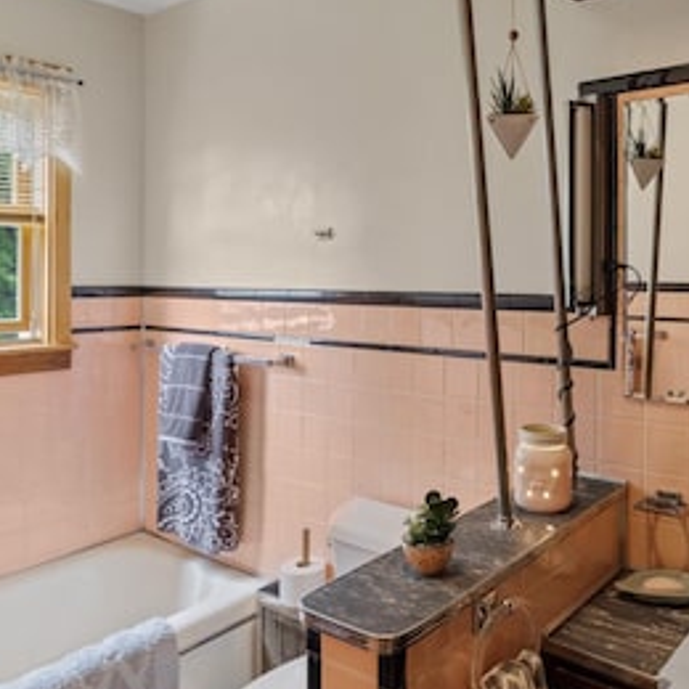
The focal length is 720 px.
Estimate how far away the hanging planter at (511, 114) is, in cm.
152.2
